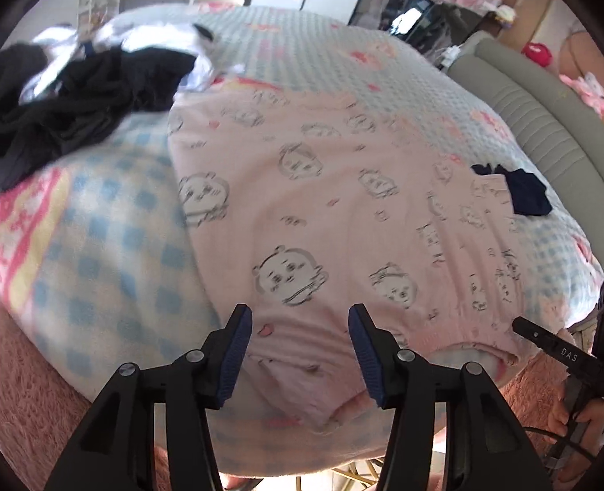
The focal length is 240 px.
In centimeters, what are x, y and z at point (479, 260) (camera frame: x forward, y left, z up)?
(21.6, -20.0, -1.6)

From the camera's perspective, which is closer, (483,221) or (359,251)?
(359,251)

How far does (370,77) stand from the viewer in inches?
19.64

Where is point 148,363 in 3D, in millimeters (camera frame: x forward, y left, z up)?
(99, 84, -64)

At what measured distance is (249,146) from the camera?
0.203 m

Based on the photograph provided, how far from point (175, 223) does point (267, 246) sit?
0.204 ft

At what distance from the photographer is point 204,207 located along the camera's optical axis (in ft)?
0.502

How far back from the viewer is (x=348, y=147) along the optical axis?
243mm

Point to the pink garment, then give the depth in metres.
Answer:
(324, 223), 0.176 metres

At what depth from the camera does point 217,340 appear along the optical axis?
85mm

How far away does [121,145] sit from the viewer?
0.542 feet

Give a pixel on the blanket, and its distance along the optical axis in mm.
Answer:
(108, 255), 109 mm

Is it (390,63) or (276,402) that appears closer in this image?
(276,402)

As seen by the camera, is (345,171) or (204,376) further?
(345,171)

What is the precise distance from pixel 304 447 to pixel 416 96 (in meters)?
0.796

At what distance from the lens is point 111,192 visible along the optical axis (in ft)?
0.404

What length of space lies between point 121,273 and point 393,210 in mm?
215

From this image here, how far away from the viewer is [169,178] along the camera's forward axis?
0.154 meters

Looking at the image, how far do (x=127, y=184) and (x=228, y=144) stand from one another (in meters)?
0.098
